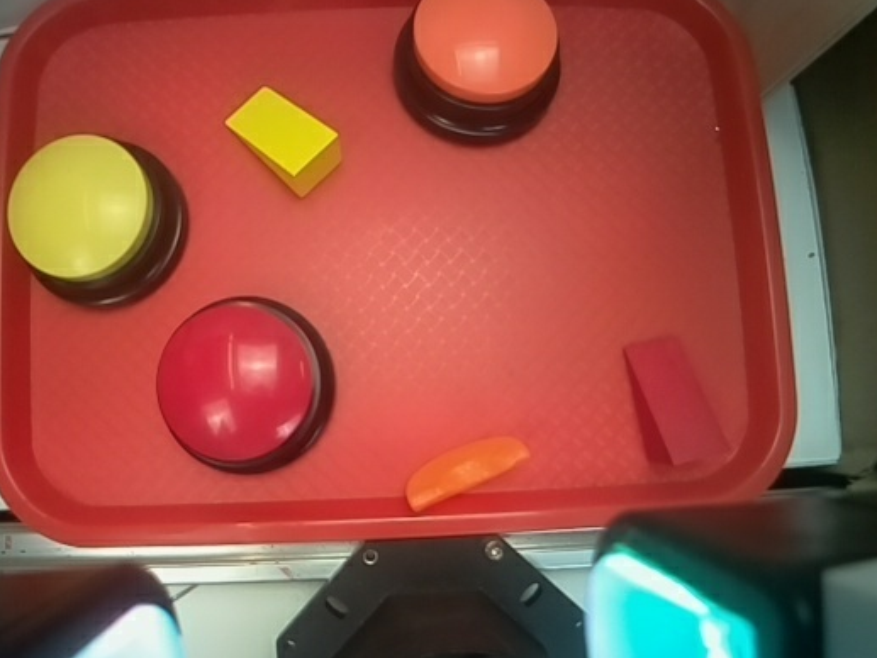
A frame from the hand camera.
What's the depth of the wedge seen at (287, 139) in this frame?
(A) 47 cm (B) 29 cm
B
For this image, determine the depth of the yellow button seen at (83, 209).
(A) 45 cm (B) 16 cm (C) 27 cm (D) 9 cm
C
How big is the wedge seen at (287, 139) along its longest side?
(A) 3 cm (B) 11 cm (C) 6 cm
C
Find the true width of the wedge seen at (287, 139).
(A) 3 cm (B) 2 cm
A
